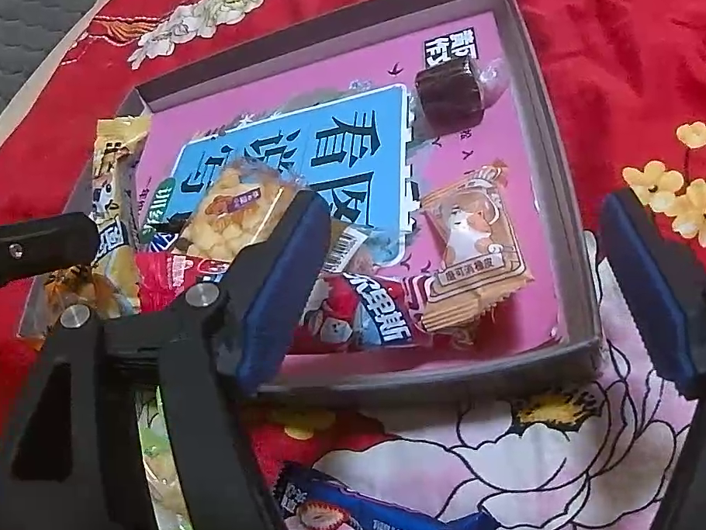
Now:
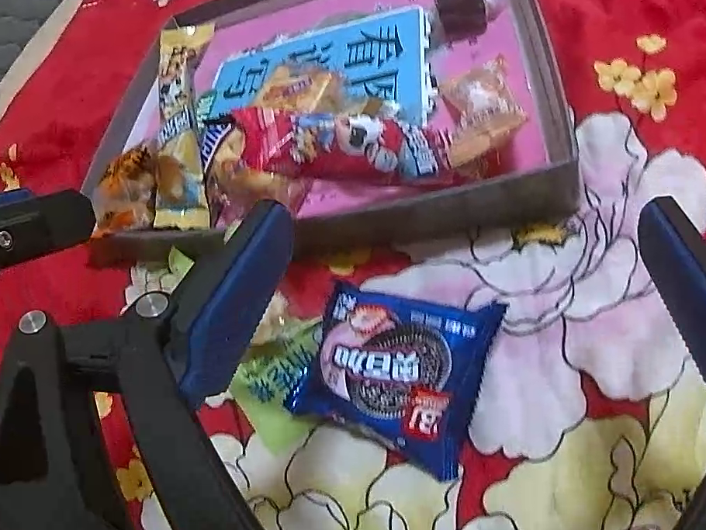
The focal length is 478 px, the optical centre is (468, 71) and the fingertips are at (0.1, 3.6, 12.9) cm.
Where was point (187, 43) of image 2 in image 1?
[122, 138]
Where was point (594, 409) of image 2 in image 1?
out of view
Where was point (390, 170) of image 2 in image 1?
[342, 341]
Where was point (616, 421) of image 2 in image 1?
out of view
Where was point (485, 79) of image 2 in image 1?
[474, 207]
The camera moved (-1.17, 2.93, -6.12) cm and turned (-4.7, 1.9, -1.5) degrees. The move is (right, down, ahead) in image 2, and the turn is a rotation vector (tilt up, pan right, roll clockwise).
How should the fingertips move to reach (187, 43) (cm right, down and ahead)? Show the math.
In image 1: (122, 138)
Lens distortion: too large to triangulate
Depth by eye ~ 24.3 cm
Right of the camera ~ -16.4 cm
Down from the camera ~ -1.7 cm
Offset = (right, down, depth) - fingertips = (-16.4, -1.7, 24.3) - (0.1, 3.6, 12.9) = (-16.5, -5.3, 11.4) cm
Would closing now pinch that exact spot? no
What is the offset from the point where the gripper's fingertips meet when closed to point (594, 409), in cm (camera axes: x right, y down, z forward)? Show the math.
In image 1: out of view, so can't triangulate
Depth by eye ~ 12.9 cm
Right of the camera ~ 4.3 cm
Down from the camera ~ 11.5 cm
Offset = (right, down, depth) - fingertips = (4.3, 11.5, 12.9) - (0.1, 3.6, 12.9) = (4.2, 7.9, 0.0) cm
Would closing now pinch that exact spot? no
